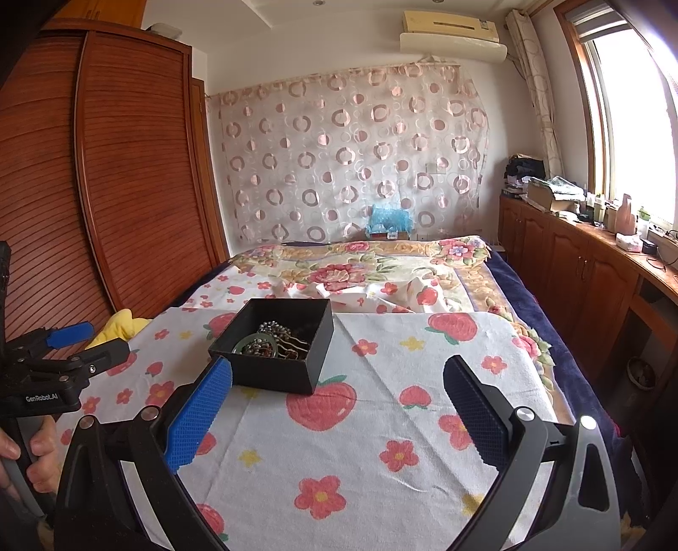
Query: How far off is the black open box at <276, 369> from whoever took this picture?
Result: 26.8 cm.
Query: is the camera less than 57 cm away from the spot at pixel <328, 306>
Return a boolean.
Result: True
Query: Give me the depth of the spot at pixel <242, 210>.
Result: 219.4 cm.
Query: Between the spot at pixel <454, 282> and the spot at pixel <122, 355>, which is nearer the lens?
Result: The spot at pixel <122, 355>.
Query: In this picture, how far from the camera is the spot at pixel <553, 204>?
Result: 111.4 cm.
Query: Distance between the spot at pixel <328, 306> and the black open box at <276, 369> please
Result: 11.5 cm.
Query: I need to know which of the spot at pixel <263, 204> and the spot at pixel <190, 232> is farther from the camera.
Result: The spot at pixel <263, 204>.
